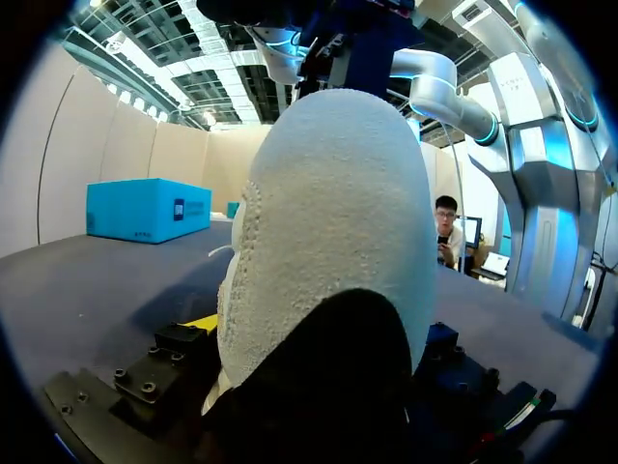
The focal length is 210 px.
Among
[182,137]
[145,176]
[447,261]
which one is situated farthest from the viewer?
[182,137]

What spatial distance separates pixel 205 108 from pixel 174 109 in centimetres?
101.1

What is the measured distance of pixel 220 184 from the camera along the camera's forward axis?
2.477m

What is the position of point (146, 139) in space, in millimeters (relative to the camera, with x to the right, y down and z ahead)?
(-1851, -1112, 1597)

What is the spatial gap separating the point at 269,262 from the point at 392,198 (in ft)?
0.129

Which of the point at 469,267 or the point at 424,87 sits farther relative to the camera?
the point at 469,267

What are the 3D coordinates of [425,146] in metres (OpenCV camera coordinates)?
(1.508, -1.154, 2.118)

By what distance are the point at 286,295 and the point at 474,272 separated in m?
2.284

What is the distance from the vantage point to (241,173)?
2.432 m

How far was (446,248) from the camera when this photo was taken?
53.35 inches

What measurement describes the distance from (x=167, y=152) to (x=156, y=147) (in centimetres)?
17.2

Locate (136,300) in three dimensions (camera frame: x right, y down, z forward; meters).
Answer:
(-0.162, 0.060, 0.136)

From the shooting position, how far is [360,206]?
0.178ft

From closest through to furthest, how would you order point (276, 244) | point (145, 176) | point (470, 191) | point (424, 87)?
point (276, 244), point (424, 87), point (145, 176), point (470, 191)

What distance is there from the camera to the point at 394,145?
0.058 meters

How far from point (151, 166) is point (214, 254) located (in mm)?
2435

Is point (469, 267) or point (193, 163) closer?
point (469, 267)

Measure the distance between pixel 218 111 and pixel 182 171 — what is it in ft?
12.825

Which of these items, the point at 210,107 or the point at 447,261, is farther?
the point at 210,107

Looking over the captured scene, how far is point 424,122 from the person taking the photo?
12.243ft

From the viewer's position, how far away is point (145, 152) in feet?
5.429

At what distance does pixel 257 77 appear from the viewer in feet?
12.872

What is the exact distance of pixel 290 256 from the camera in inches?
2.15
